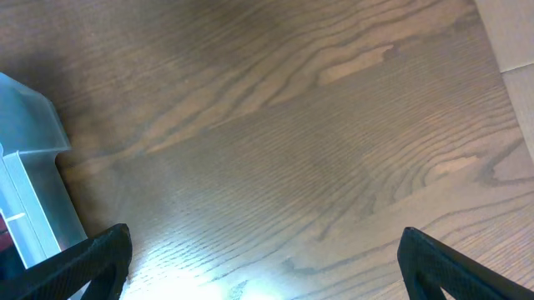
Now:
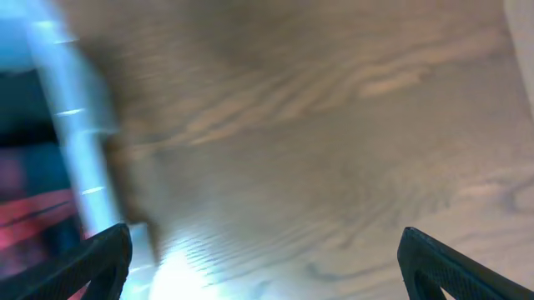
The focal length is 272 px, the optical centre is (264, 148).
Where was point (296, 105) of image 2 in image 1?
[256, 99]
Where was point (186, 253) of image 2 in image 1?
[158, 263]
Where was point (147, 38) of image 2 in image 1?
[90, 47]
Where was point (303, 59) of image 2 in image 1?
[258, 51]
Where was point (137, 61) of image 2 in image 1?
[82, 72]
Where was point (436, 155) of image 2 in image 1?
[408, 134]
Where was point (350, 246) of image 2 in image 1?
[327, 236]
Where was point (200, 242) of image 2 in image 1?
[172, 250]
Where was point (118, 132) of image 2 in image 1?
[70, 149]
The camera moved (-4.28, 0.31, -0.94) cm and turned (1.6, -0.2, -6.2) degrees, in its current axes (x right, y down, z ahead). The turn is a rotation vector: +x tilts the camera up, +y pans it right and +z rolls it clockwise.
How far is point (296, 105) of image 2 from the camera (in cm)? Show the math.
Same point in image 1: (256, 99)
Lens distortion: small
With the camera's turn undone = (256, 99) rotated by (-1.6, 0.2, 6.2) degrees = (262, 106)
Disparity in x = 262 − 296 = -34 px
Pixels from centre = 262 − 264 = -2 px
Depth = (focal length × move right − pixels from centre × move ahead) / disparity = (272 × (-4.28) − (-2) × (-0.94)) / (-34) = (-1164.16 − 1.88) / (-34) = -1166.04 / (-34) = 34.3 cm
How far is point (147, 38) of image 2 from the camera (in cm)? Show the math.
Same point in image 1: (90, 47)
Lens distortion: small
With the camera's turn undone = (90, 47) rotated by (-1.6, 0.2, 6.2) degrees = (105, 38)
Disparity in x = 105 − 147 = -42 px
Pixels from centre = 105 − 264 = -159 px
Depth = (focal length × move right − pixels from centre × move ahead) / disparity = (272 × (-4.28) − (-159) × (-0.94)) / (-42) = (-1164.16 − 149.46) / (-42) = -1313.62 / (-42) = 31.3 cm
